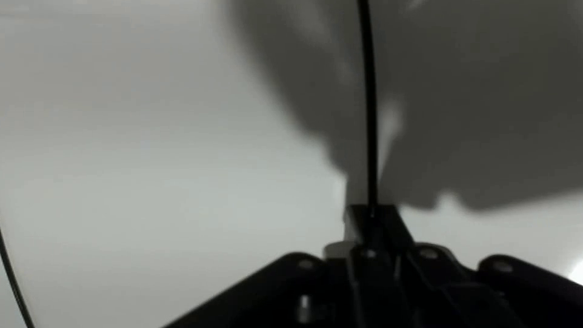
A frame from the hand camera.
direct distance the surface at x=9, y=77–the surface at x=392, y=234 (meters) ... 0.22
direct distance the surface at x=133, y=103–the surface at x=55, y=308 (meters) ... 0.19
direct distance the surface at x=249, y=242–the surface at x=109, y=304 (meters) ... 0.13
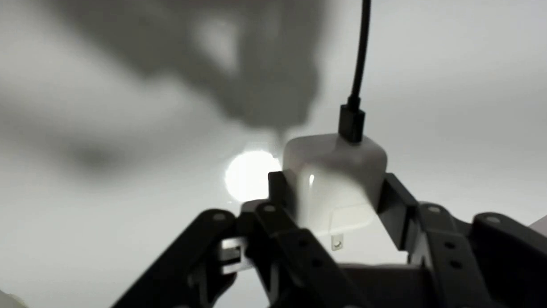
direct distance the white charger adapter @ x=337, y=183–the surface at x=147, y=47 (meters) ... 0.12
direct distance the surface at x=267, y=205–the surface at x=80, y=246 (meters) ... 0.15
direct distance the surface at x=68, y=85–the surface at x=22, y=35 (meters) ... 0.03
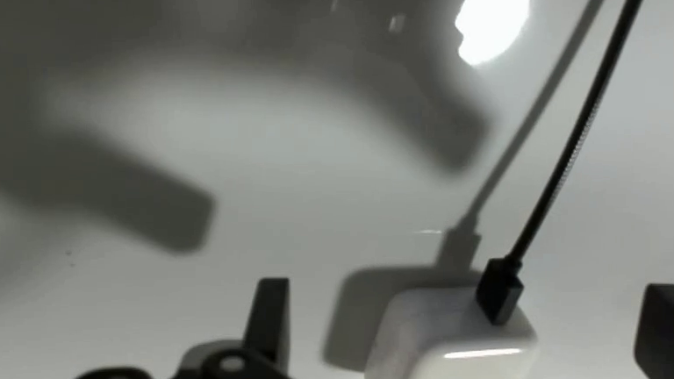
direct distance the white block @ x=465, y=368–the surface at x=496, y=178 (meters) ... 0.06
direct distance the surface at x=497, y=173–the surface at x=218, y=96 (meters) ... 0.09
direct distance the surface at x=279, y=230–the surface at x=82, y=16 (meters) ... 0.08
